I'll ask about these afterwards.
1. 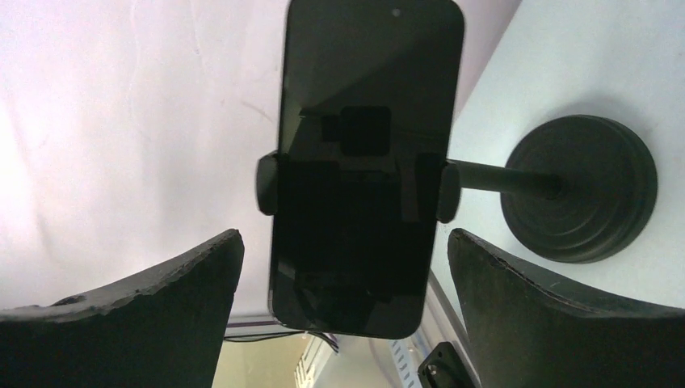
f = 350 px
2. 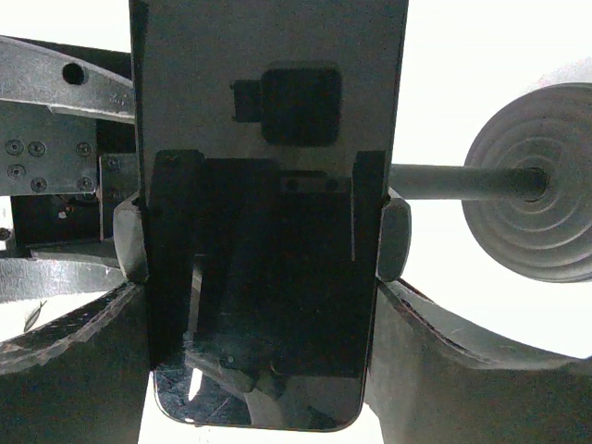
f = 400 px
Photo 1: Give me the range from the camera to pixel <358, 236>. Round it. 15 cm
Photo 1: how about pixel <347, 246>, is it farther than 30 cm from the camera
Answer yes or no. no
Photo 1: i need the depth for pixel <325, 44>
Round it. 14 cm
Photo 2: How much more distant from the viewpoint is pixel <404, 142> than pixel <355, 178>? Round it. 23 cm
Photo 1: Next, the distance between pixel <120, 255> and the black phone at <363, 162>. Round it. 46 cm
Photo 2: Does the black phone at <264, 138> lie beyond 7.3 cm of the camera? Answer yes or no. yes
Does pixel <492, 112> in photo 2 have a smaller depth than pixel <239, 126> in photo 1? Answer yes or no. yes
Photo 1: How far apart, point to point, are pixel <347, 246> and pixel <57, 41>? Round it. 33 cm
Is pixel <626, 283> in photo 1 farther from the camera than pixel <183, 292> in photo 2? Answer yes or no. yes
